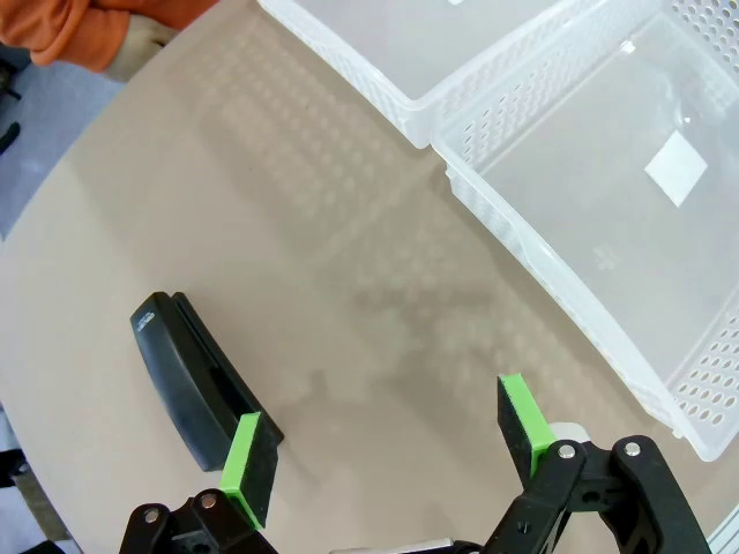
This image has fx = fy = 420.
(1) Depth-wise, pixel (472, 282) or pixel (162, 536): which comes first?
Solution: pixel (162, 536)
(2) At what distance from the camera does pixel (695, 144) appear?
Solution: 0.225 meters
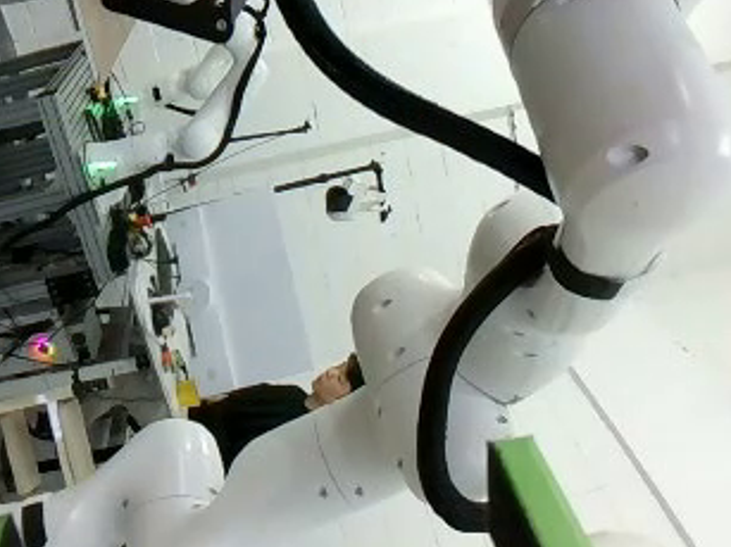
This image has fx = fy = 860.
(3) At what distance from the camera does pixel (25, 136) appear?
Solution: 2.465 meters
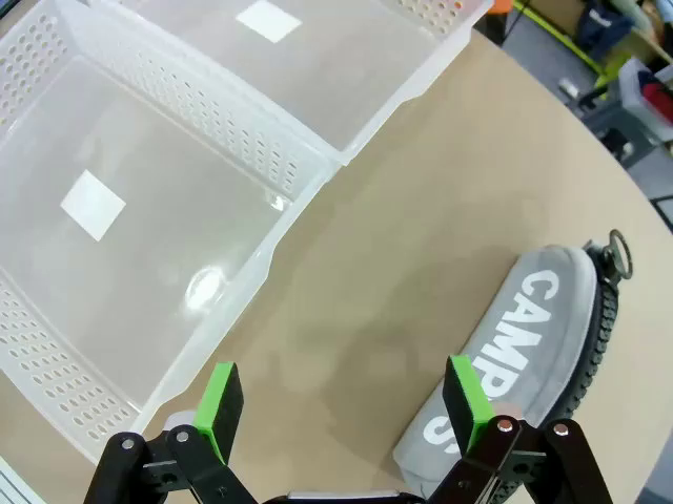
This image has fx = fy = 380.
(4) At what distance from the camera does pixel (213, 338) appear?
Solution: 0.177 meters
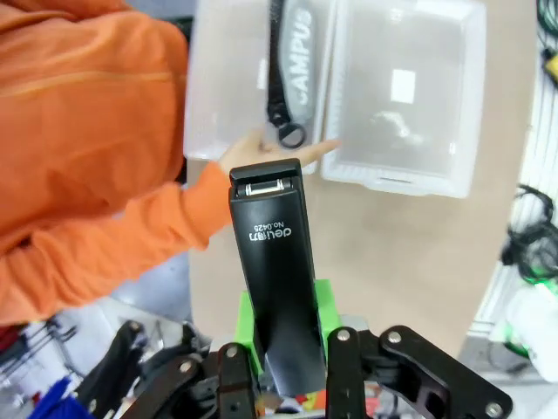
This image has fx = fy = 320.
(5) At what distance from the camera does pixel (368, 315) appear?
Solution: 0.574 meters
